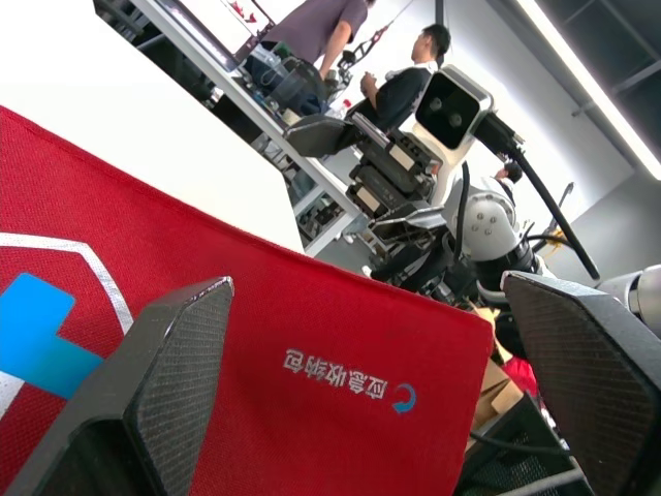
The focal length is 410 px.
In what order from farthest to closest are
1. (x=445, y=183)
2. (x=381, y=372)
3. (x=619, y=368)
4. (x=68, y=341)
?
(x=445, y=183) → (x=381, y=372) → (x=68, y=341) → (x=619, y=368)

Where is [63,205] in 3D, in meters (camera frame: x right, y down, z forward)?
(-0.077, -0.013, 0.114)

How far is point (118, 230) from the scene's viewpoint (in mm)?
118

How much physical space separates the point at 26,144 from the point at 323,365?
4.33 inches

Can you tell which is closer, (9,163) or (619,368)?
(619,368)

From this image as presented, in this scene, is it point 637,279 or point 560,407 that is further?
point 637,279

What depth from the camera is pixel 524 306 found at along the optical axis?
97 millimetres

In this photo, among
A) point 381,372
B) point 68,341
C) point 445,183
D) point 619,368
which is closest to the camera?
point 619,368

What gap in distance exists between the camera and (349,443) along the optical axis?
11.2 centimetres

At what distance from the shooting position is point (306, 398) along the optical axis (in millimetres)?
114

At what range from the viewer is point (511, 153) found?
25.0 centimetres

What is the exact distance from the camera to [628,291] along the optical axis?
0.331m

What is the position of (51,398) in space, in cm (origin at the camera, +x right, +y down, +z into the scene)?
(-6.2, 3.2, 8.7)

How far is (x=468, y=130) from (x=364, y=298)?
0.174 metres

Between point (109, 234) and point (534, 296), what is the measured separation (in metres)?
0.114

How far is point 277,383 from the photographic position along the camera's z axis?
114mm

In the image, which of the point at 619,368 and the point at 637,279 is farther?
the point at 637,279

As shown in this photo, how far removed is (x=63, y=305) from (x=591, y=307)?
117mm

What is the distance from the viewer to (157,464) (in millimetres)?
61

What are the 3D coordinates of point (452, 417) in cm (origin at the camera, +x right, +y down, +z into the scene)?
(3.5, 4.9, 11.7)

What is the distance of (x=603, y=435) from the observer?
0.067 meters

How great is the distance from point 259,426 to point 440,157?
21.7 centimetres

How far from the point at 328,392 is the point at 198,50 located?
1145 mm
